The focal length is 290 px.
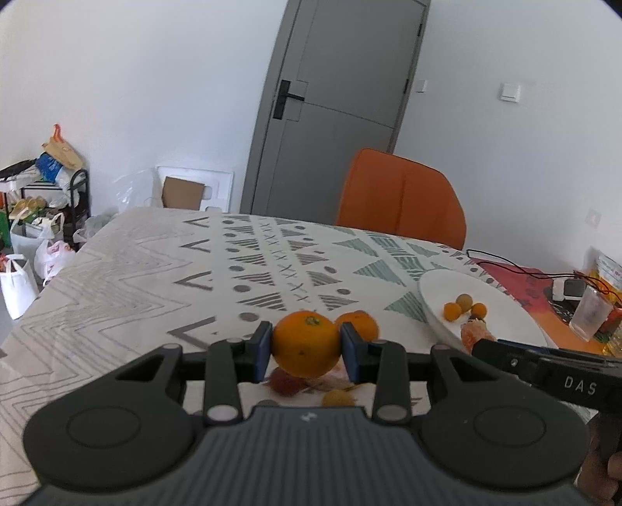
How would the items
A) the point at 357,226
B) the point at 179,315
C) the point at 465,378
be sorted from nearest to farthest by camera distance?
the point at 465,378 → the point at 179,315 → the point at 357,226

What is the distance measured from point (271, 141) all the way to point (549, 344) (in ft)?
5.105

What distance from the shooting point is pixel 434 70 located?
1.293 metres

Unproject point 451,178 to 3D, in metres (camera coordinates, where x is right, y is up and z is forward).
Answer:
(0.688, 0.393, 1.235)

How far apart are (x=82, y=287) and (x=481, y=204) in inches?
51.00

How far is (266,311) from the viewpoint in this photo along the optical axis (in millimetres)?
273

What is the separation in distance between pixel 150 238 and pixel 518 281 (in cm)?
75.8

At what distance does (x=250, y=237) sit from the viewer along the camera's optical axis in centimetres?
41.8

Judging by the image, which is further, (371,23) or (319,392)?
(371,23)

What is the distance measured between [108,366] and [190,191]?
1489 mm

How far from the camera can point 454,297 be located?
367mm

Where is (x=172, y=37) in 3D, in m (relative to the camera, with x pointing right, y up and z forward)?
(-0.733, 1.196, 1.075)

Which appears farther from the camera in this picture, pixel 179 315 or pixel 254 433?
pixel 179 315

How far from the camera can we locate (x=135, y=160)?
135.9cm

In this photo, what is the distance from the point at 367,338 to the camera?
0.796 ft

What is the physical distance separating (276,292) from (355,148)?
5.110 ft

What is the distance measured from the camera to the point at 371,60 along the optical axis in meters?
1.395

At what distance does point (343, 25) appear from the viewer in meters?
1.254

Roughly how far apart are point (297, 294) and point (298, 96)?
4.788 feet

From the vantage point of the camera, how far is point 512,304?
352mm

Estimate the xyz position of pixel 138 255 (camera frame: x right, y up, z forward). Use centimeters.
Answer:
(-20.4, 0.6, 30.7)

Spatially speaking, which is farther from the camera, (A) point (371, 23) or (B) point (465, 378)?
(A) point (371, 23)

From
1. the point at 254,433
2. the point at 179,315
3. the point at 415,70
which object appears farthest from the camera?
the point at 415,70
